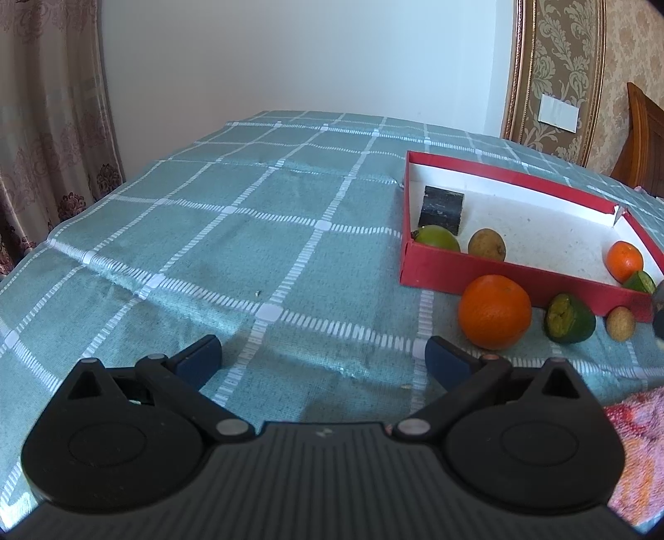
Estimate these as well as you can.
* **est. distance the large orange @ (495, 312) to the surface at (62, 268):** 12 in
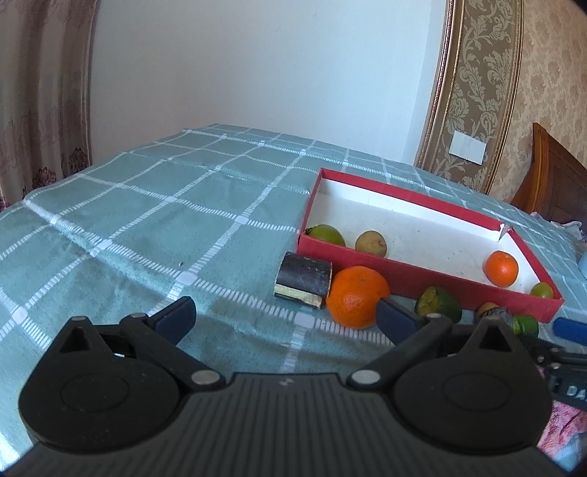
* **est. distance the large orange @ (356, 297) to the tablecloth @ (146, 220):** 8 in
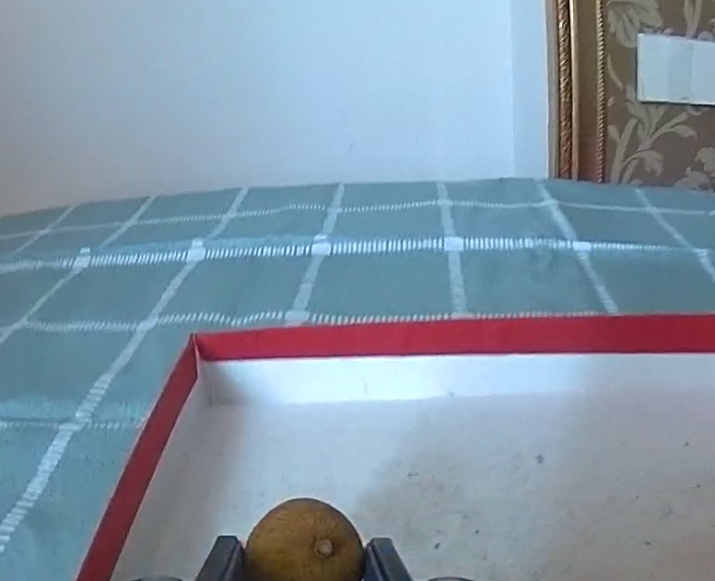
* **est. distance the red tray @ (510, 335) to the small brown round fruit @ (304, 560):** 7 in
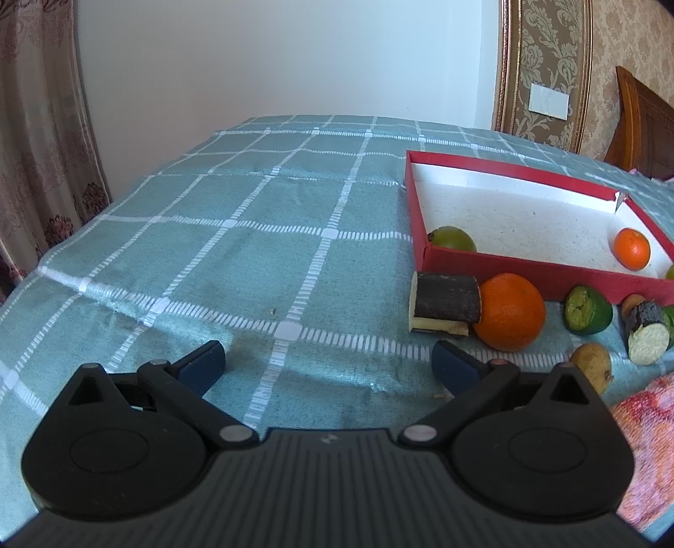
* **est. distance the surface at (225, 185) to the small brownish fruit @ (591, 364):** 14 in
